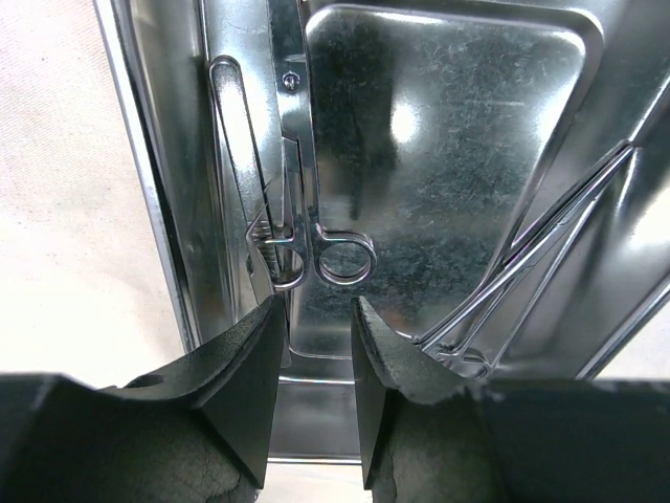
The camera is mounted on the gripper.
> Distance of the point at x=165, y=371 from the lens? Round it.
~8 cm
> How far does the camera sit from the point at x=603, y=346? Round it.
~15 cm
> The point at x=81, y=408 is how far from the camera? Round it.
~4 cm
> Taking 22 cm as the threshold, is the point at x=263, y=357 beyond it from the camera? (Y/N)
N
